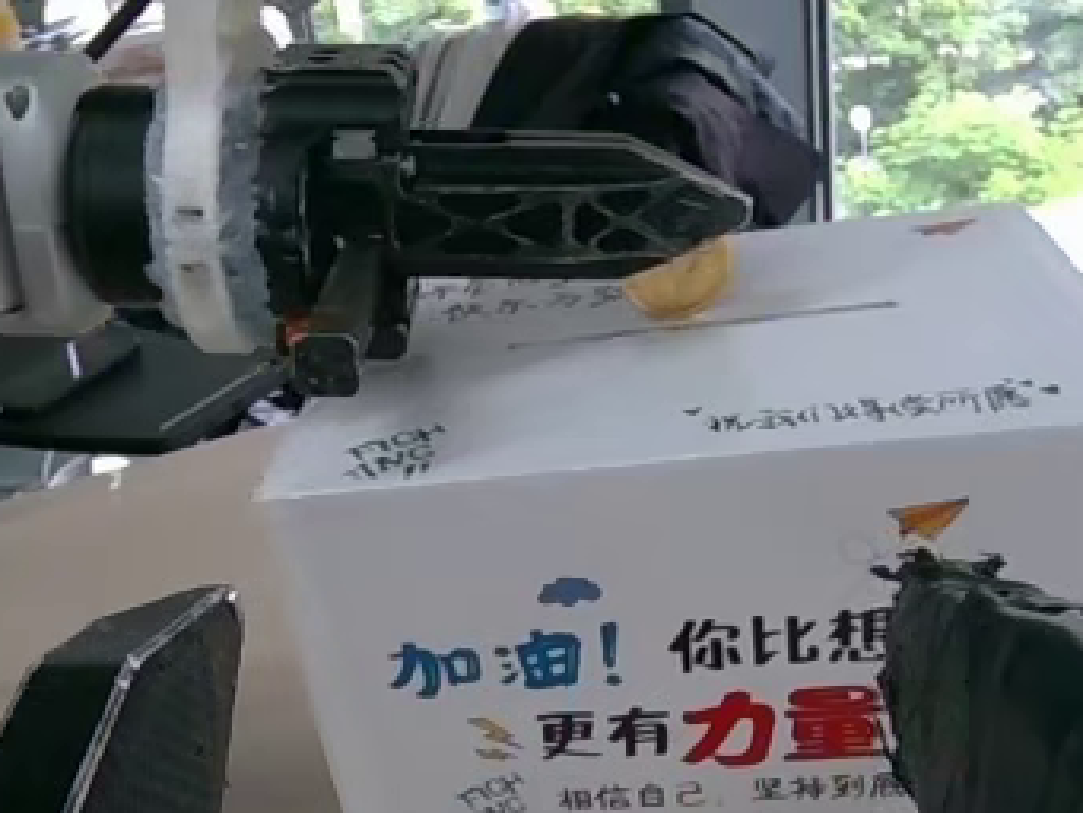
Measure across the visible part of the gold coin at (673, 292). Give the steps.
Actual size ≈ 2.4 cm
Edges: (637, 309), (736, 264)
Size in the image = √((736 − 637)² + (309 − 264)²) = 109 px
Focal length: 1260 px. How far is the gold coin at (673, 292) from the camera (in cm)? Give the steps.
Depth = focal length × actual size / size in the image = 1260 × 2.4 / 109 = 27.7 cm
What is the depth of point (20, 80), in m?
0.258
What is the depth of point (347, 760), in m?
0.258
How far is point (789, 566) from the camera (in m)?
0.219
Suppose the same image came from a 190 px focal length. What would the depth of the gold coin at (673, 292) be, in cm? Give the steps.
Depth = focal length × actual size / size in the image = 190 × 2.4 / 109 = 4.2 cm
